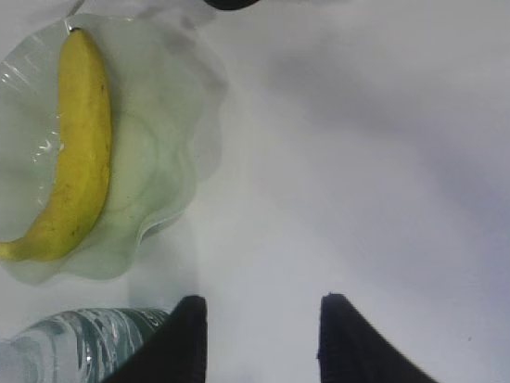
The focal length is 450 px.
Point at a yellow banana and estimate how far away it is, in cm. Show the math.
Location: (70, 213)
Endpoints: (35, 259), (103, 66)
Size in pixels = sqrt((103 - 35)**2 + (259 - 66)**2) = 205 px
Actual size ~ 16.6 cm
Distance = focal length * actual size / size in pixels = 450 * 16.6 / 205 = 36.4 cm
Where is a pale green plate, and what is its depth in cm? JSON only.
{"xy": [8, 146], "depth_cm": 39.5}
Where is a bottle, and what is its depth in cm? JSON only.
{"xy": [31, 375], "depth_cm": 20.5}
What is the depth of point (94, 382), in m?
0.236
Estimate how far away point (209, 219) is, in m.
0.364
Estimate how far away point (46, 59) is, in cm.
38.5
